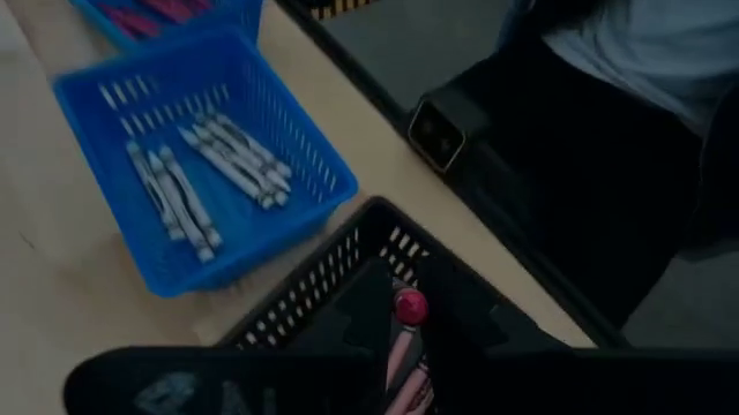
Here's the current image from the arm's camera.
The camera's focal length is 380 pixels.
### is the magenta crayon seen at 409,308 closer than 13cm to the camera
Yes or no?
yes

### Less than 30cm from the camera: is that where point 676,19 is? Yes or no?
no

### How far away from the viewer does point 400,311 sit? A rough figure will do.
Point 400,311 sits 9cm from the camera.

